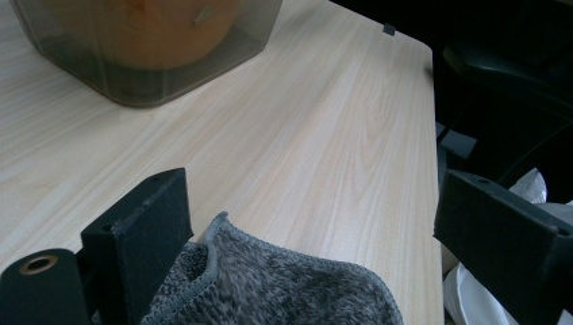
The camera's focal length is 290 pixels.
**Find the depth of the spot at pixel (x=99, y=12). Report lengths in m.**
0.172 m

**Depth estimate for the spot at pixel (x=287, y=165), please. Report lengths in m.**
0.225 m

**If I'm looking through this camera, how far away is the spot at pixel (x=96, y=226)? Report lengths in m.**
0.061 m

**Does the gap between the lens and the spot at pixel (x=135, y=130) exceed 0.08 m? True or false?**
true

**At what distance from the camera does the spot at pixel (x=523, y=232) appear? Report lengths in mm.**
67 mm

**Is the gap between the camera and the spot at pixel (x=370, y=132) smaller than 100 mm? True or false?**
false

